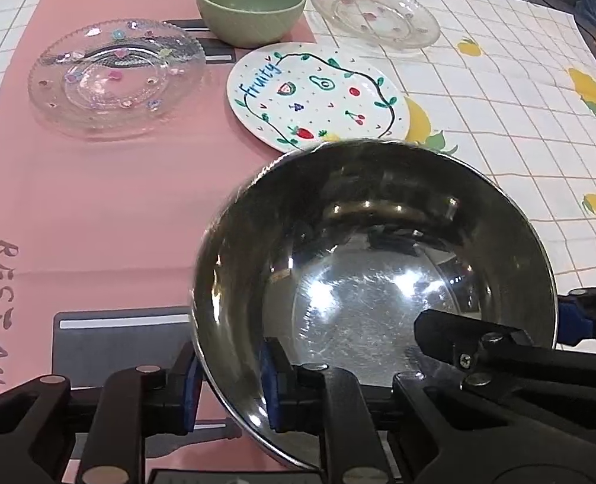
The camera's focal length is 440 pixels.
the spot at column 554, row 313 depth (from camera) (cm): 14.0
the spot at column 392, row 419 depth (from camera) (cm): 9.2
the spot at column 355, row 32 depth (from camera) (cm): 41.2
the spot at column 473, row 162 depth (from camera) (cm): 35.3
